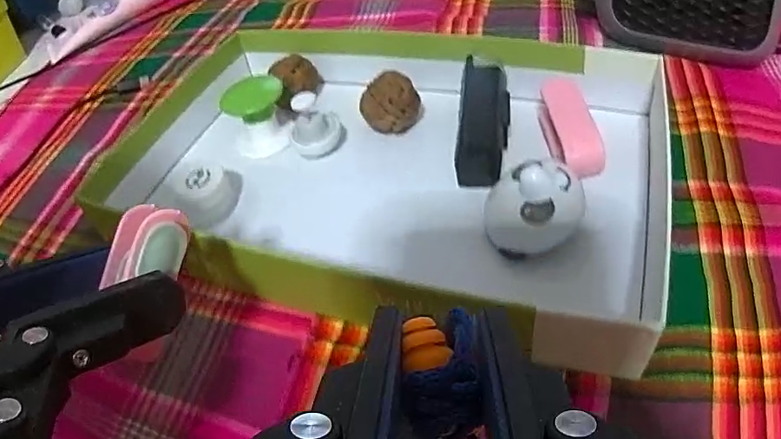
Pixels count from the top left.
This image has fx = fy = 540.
What's the actual width across the walnut at (392,105)?
a) 16 millimetres
b) 9 millimetres
c) 5 millimetres
d) 28 millimetres
d
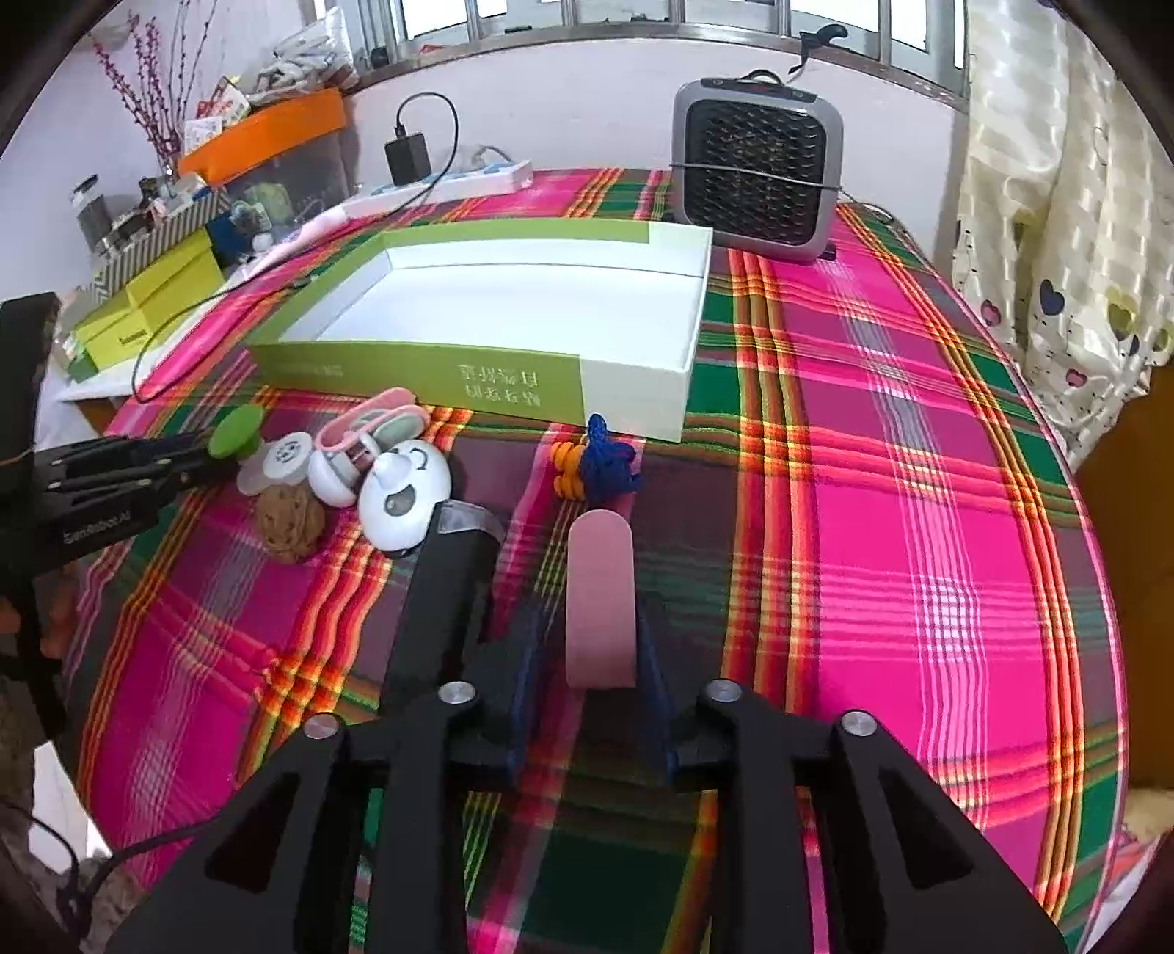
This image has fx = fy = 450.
What's the actual width across the pink block?
16 millimetres.
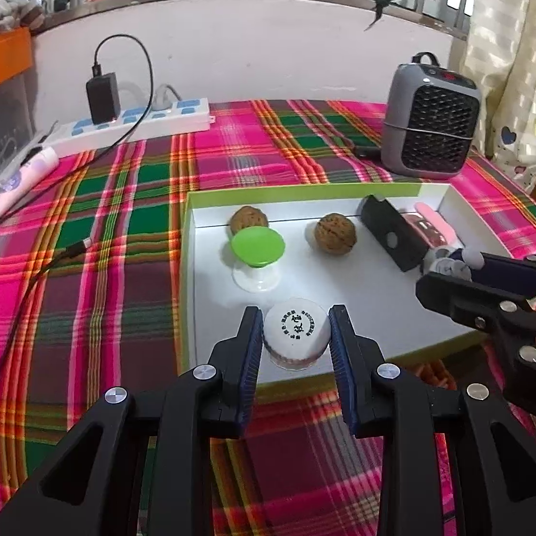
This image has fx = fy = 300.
What's the actual width across the white round cap at (295,330)?
a) 26 millimetres
b) 47 millimetres
a
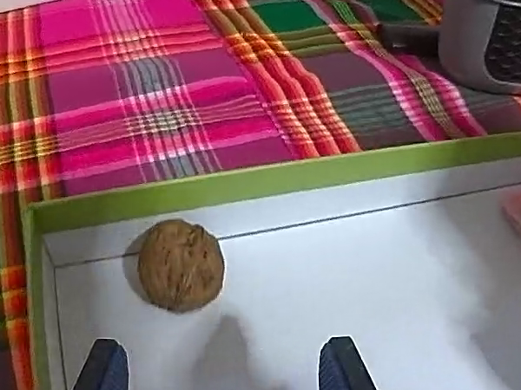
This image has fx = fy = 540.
What's the actual width across the brown ball?
a) 27 millimetres
b) 13 millimetres
c) 6 millimetres
a
